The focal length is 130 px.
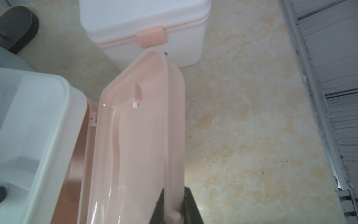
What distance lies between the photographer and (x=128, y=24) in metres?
0.19

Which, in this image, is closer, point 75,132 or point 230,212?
point 75,132

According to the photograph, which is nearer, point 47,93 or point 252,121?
point 47,93

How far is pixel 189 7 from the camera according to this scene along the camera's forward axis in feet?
0.60

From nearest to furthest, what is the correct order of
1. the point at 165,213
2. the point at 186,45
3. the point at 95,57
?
1. the point at 165,213
2. the point at 186,45
3. the point at 95,57

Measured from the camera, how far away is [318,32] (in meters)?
0.30

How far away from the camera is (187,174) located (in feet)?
0.95

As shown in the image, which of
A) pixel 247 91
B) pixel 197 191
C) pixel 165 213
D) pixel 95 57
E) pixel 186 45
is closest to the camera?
pixel 165 213

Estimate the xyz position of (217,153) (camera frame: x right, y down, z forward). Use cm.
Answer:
(9.4, 7.7, 29.2)

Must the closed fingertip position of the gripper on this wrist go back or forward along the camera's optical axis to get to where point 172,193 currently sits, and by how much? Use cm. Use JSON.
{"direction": "back", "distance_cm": 2.1}

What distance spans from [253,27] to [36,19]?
2.125ft

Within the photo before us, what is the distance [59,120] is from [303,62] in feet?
1.61

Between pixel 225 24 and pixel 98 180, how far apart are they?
17.07 inches

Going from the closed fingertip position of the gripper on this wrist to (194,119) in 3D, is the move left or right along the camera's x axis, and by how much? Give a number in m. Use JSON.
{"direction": "right", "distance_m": 0.043}

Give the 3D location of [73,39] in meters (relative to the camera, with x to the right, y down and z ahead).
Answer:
(-0.311, -0.219, 0.375)

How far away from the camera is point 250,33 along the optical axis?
0.33 meters

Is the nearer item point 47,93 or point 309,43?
point 47,93

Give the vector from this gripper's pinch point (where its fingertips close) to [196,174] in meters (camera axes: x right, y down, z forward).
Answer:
(0.045, 0.070, 0.192)

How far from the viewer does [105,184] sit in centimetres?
17.2

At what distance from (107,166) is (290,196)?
1.198 feet

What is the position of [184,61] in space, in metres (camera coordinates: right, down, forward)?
(0.020, -0.127, 0.309)

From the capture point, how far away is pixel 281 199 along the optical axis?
0.27m

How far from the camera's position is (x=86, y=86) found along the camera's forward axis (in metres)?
0.35

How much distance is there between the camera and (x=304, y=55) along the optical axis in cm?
31.5

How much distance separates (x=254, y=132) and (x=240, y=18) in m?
0.29

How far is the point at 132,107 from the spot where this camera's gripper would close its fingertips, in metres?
0.11

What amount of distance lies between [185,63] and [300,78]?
28.4 centimetres
